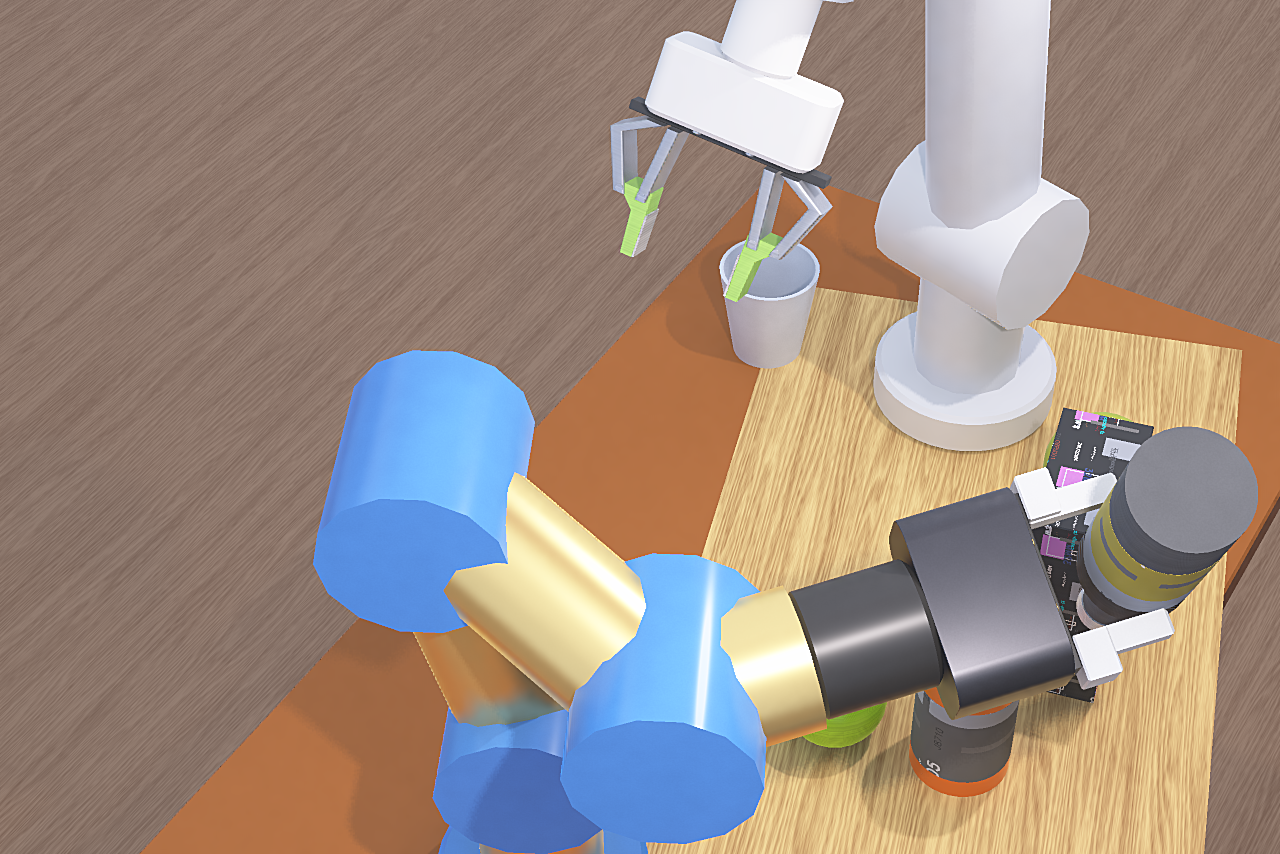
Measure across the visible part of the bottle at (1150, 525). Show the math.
True span ≈ 5.9 cm
Edge pixels: (1110, 491), (1206, 574)
Apparent span = √((1206 − 1110)² + (574 − 491)²) = 127 px
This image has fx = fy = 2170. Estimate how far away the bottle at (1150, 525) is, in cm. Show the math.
Depth = focal length × true span / apparent span = 2170 × 5.9 / 127 = 100.8 cm
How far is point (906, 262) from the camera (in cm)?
155.0
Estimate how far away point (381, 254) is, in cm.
324.7
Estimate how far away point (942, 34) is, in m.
1.388
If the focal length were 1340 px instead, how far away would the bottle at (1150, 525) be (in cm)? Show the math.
Depth = focal length × true span / apparent span = 1340 × 5.9 / 127 = 62.3 cm
